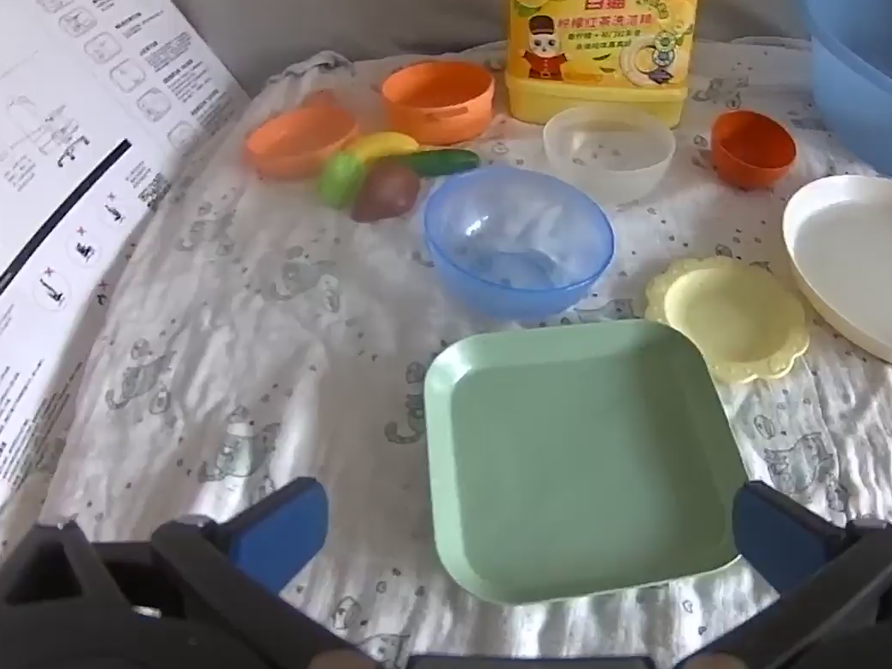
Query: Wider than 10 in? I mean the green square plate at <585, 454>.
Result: no
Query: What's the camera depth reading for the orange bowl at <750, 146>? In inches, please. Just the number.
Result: 17.7
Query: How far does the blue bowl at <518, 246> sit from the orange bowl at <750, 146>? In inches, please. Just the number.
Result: 8.0
